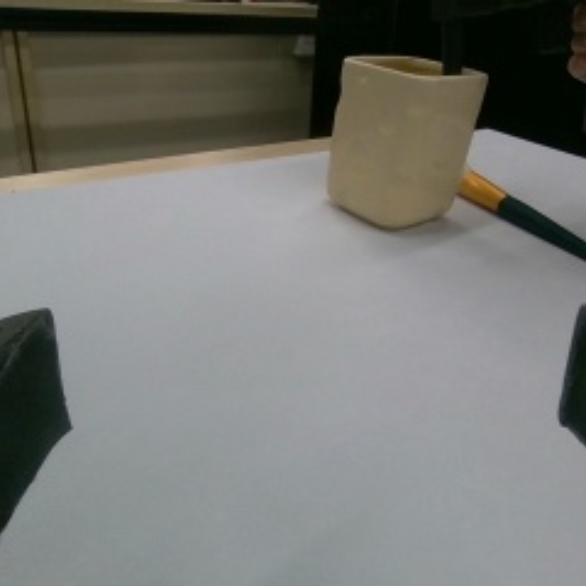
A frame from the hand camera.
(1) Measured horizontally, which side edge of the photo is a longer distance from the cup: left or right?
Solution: Left
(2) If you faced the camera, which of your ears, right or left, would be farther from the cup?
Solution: Right
